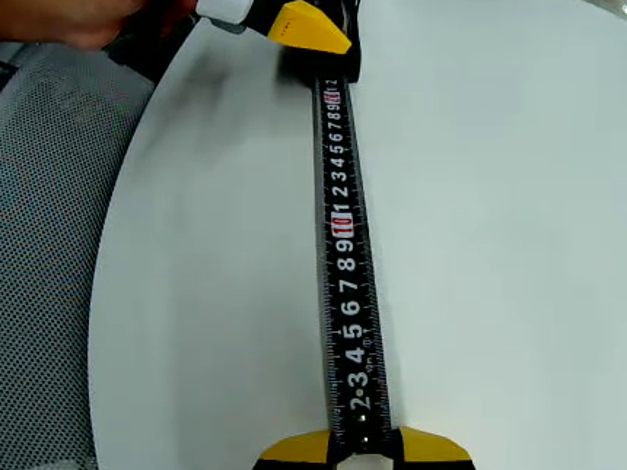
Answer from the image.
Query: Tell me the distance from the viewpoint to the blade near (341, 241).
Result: The camera is 13.3 centimetres from the blade near (341, 241).
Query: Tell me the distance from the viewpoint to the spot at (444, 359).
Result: The camera is 11.8 centimetres from the spot at (444, 359).
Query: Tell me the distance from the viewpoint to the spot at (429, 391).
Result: The camera is 11.4 centimetres from the spot at (429, 391).
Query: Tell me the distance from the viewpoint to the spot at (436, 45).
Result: The camera is 20.9 centimetres from the spot at (436, 45).
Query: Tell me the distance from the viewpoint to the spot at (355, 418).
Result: The camera is 9.7 centimetres from the spot at (355, 418).
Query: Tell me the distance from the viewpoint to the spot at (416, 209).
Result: The camera is 15.1 centimetres from the spot at (416, 209).
